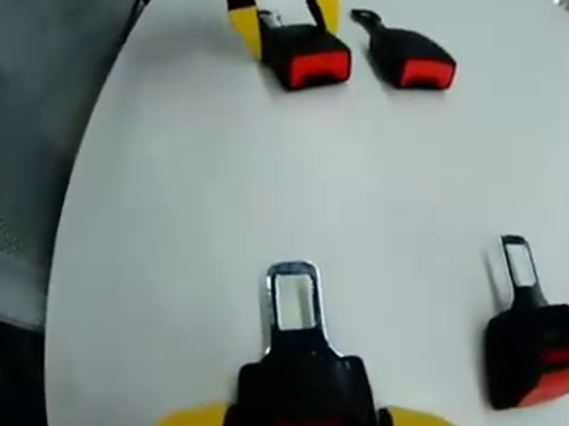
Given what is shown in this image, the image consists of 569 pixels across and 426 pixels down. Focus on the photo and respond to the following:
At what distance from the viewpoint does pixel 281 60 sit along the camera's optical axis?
213 millimetres

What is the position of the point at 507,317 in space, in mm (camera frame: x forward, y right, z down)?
(119, 100, 43)

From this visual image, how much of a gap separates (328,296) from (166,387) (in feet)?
0.267

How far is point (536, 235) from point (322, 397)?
0.528 ft

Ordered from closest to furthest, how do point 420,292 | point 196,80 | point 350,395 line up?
point 350,395 → point 420,292 → point 196,80

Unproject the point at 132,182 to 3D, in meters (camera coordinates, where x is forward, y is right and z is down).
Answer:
(0.181, -0.089, -0.020)

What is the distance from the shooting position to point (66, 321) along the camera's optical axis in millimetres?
135

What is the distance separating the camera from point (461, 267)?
148mm

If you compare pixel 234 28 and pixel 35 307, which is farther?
pixel 234 28

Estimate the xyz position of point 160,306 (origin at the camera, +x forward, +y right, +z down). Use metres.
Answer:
(0.140, -0.057, 0.041)

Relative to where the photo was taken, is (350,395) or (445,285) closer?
(350,395)

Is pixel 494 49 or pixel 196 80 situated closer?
pixel 196 80

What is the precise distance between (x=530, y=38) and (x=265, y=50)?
16.69 inches

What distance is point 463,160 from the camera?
189 millimetres

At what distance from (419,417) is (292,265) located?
0.082 meters

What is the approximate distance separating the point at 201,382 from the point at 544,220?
21.7 cm

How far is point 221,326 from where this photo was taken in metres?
0.135

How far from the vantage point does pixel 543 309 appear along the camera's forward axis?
0.371ft

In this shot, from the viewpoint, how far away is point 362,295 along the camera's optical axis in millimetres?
142

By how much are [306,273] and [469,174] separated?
0.123m

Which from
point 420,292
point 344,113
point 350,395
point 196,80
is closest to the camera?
point 350,395

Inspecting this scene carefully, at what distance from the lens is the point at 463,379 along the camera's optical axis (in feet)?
0.387

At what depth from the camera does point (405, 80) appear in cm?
21.8
